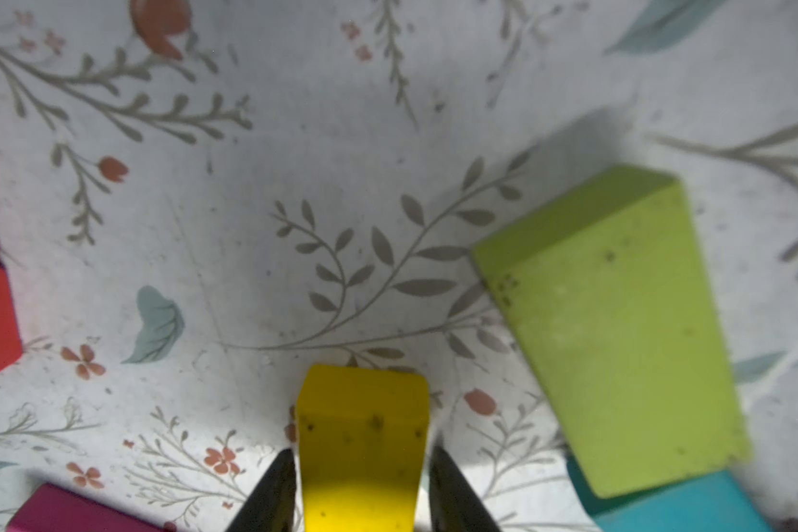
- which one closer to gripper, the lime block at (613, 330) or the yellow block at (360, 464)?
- The yellow block.
